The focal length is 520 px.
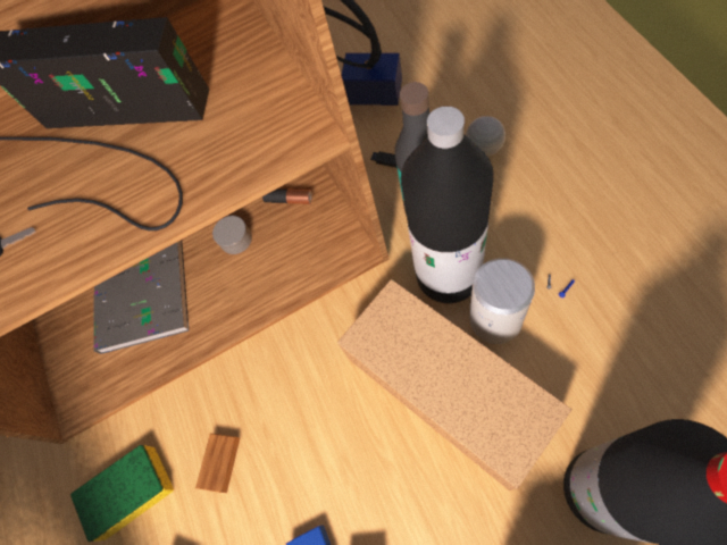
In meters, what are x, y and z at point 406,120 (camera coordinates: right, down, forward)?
(0.047, -0.165, 0.568)

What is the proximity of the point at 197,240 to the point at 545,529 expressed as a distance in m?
0.59

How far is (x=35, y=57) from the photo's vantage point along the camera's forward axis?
1.526 feet

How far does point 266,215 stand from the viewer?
2.553ft

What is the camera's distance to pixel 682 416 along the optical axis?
589mm

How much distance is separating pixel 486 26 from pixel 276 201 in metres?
0.47

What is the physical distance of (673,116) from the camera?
2.456 ft

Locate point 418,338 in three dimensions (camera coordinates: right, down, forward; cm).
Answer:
(6.2, 7.5, 58.8)

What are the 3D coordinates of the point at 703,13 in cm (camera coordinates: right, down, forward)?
(118.7, -90.6, 178.7)

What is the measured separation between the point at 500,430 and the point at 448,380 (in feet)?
0.24

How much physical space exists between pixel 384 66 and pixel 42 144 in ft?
1.56

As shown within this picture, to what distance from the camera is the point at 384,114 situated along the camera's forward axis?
83.1cm

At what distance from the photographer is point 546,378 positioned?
63.0 cm

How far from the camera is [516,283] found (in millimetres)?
557

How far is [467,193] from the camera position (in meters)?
0.47

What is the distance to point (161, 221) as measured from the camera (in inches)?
19.05

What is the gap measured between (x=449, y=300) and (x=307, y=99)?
0.31 meters

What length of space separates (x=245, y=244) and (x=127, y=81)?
1.003 ft
